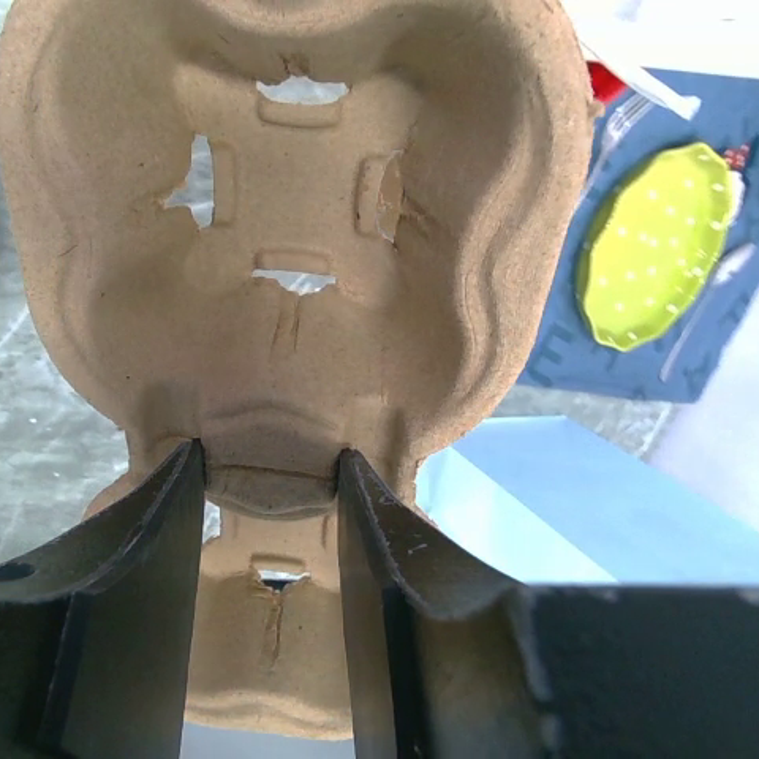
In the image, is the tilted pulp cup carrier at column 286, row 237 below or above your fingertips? Above
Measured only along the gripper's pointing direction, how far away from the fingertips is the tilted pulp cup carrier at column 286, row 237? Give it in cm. 4.7 centimeters
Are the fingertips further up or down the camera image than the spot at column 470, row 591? Up
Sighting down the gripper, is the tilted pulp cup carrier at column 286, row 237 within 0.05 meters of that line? Yes
